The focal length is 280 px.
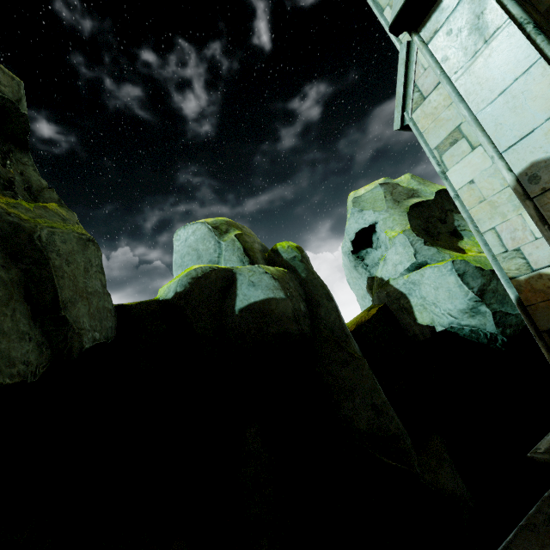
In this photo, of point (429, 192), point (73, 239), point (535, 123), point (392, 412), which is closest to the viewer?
point (535, 123)

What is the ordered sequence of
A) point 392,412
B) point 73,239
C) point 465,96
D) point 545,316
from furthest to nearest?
point 392,412 → point 545,316 → point 73,239 → point 465,96

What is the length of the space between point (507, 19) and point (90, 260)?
5.47 meters

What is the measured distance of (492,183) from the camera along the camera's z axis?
13.8 feet

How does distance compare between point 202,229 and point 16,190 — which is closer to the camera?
point 16,190

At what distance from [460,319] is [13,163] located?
793 cm

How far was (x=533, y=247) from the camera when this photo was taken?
3.90 meters

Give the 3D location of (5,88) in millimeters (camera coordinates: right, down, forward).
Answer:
(-3264, -2265, 3332)

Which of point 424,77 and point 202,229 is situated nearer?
point 424,77

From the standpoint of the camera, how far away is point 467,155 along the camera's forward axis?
174 inches

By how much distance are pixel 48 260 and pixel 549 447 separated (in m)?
6.50

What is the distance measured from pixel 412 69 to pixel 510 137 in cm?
311

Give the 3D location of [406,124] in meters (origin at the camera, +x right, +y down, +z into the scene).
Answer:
(2.49, -2.87, 5.23)

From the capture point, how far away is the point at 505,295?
5.27 m

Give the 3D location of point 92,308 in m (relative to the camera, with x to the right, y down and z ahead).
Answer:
(-2.40, 0.45, 3.62)

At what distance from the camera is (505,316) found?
5191mm

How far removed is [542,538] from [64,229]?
19.3ft

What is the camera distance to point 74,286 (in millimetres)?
3352

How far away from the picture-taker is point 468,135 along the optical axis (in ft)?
14.3

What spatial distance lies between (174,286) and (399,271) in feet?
16.3

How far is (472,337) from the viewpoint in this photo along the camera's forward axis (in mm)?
5480

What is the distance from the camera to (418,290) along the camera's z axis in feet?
20.0

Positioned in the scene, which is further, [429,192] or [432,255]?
[429,192]
